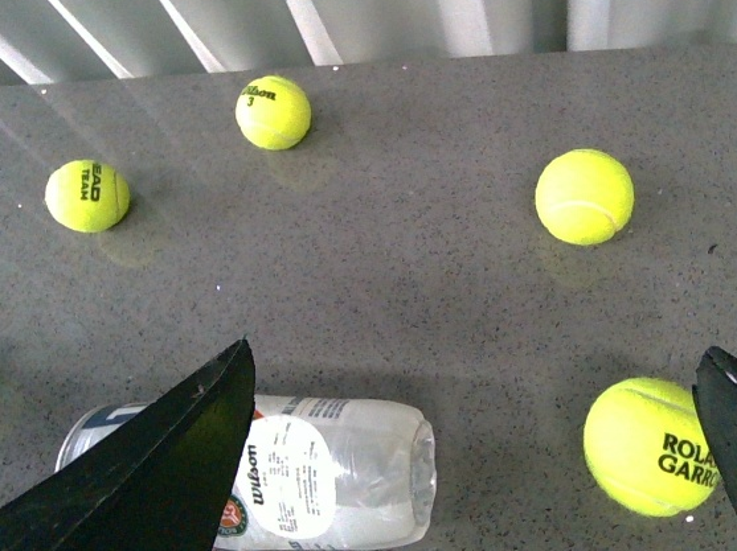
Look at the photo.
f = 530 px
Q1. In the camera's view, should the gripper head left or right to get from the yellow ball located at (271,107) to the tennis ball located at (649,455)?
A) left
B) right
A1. B)

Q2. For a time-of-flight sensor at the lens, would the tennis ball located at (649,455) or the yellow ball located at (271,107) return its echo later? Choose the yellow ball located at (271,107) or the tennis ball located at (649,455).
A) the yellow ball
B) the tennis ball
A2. A)

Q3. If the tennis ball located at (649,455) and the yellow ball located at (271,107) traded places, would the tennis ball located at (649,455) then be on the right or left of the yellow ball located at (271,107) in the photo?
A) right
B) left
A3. B)

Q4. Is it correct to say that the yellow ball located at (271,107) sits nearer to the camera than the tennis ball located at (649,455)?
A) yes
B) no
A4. B)

